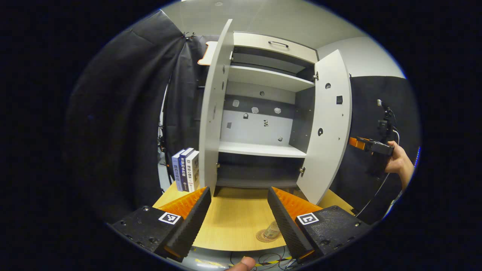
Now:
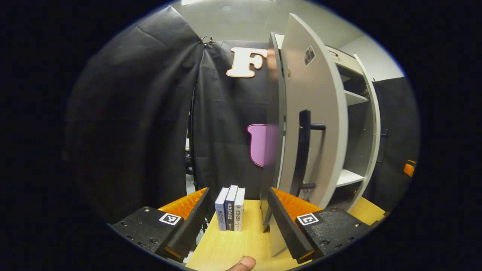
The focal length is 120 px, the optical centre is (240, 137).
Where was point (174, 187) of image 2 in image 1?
[148, 151]
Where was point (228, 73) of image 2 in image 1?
[199, 62]
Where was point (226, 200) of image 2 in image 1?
[180, 155]
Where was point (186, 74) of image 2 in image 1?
[166, 63]
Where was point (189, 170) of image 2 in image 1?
[160, 137]
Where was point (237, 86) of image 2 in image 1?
[204, 72]
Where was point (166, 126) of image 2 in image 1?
[147, 101]
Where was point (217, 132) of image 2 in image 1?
[185, 108]
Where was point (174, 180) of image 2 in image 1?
[148, 144]
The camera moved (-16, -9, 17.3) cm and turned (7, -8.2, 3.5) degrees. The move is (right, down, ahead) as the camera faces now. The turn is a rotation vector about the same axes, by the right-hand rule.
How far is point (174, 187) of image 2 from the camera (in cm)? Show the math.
In image 1: (148, 151)
Lens distortion: too large to triangulate
Depth ≈ 53.6 cm
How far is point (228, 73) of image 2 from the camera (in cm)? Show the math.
In image 1: (199, 62)
Lens distortion: too large to triangulate
Depth ≈ 64.3 cm
